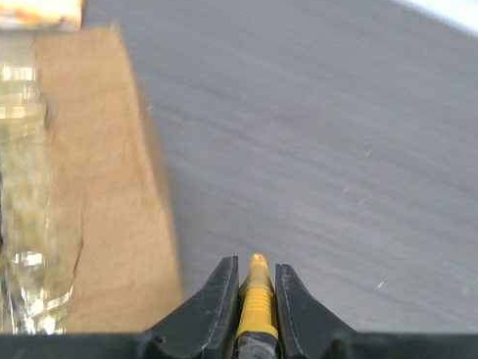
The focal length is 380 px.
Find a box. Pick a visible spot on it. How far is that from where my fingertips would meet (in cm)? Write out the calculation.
Where the fingertips would meet: pixel (256, 274), depth ≈ 14.9 cm
Box: pixel (111, 179), depth ≈ 18.9 cm
Ahead = object depth - fingertip depth = 18.9 - 14.9 = 4.0 cm
Right of the fingertips ≈ -7.3 cm
Down from the fingertips ≈ -4.2 cm
Distance = √(ahead² + right² + down²) = √(4.0² + (-7.3)² + (-4.2)²) = 9.3 cm
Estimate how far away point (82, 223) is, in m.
0.180
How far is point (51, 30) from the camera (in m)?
0.419
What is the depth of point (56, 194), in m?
0.183
